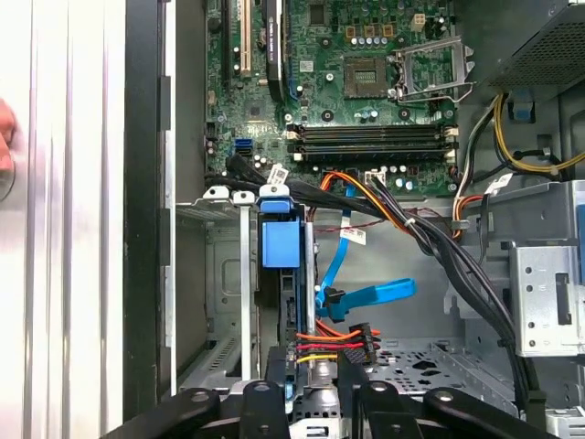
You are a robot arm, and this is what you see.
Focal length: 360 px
> Where along the depth axis is the blue ribbon seen at (365,297), counting from the camera? Answer in inches. Round it.
about 10 inches
> Give the depth of the disk seen at (281,246) relative to the camera. Answer in inches. Round it.
about 8 inches
> What's the camera's distance to the spot at (276,223)? Answer in inches. Round it.
about 8 inches
> How far into the scene is the drive cage seen at (216,274), counting from the camera? Answer in inches. Round it.
about 14 inches
> From this vantage point, how far off is the spot at (402,49)? Answer in inches. Round it.
about 14 inches
> What's the range from the camera to the spot at (529,63)? Answer in inches. Round it.
about 11 inches
> Looking at this photo, what's the depth of the spot at (217,224)? Answer in inches. Round it.
about 14 inches
